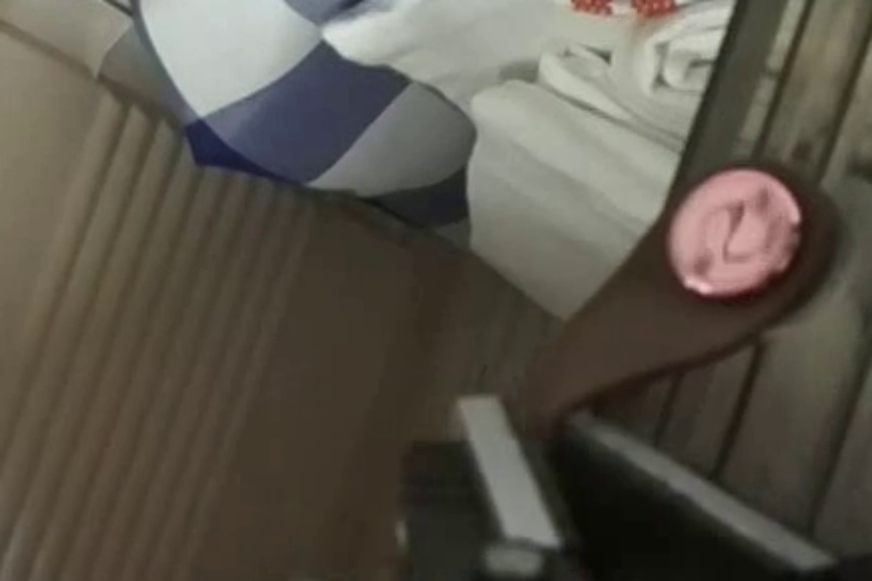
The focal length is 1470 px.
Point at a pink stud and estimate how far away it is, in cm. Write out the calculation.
Position in the image: (736, 225)
Edges: (684, 284), (784, 184)
Apparent span = √((784 - 684)² + (284 - 184)²) = 141 px
Actual span ≈ 1.5 cm
Depth = focal length × actual span / apparent span = 1470 × 1.5 / 141 = 15.6 cm
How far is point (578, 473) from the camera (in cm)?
15.0
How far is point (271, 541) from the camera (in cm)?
47.1
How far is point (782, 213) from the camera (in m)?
0.16
